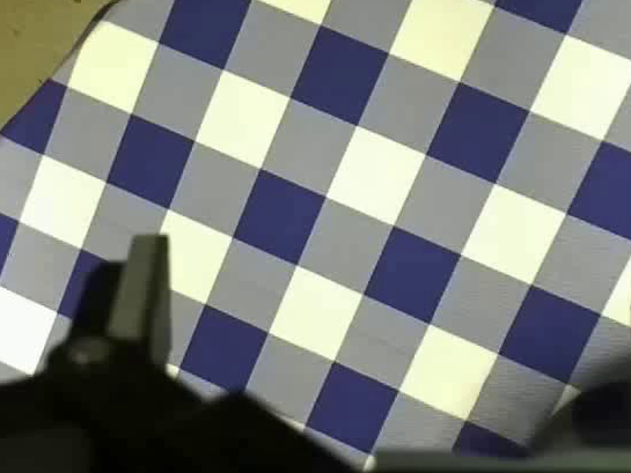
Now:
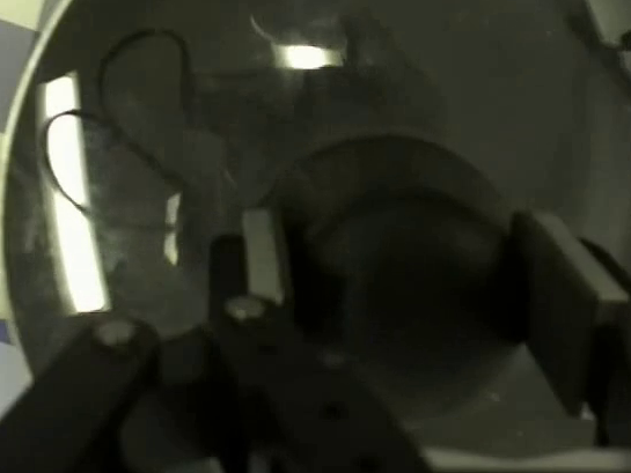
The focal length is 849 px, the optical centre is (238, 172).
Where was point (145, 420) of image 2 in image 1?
on the gripper
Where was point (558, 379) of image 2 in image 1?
on the gripper
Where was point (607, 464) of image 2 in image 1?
on the gripper
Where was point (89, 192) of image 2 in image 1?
out of view
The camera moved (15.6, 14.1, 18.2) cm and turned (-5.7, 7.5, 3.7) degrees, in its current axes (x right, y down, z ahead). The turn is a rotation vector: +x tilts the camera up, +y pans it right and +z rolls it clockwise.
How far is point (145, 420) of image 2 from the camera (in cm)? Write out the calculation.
Same point in image 1: it moves with the camera, so can't triangulate
Depth ≈ 11.4 cm
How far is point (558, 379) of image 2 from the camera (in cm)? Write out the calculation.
Same point in image 1: it moves with the camera, so can't triangulate
Depth ≈ 14.3 cm
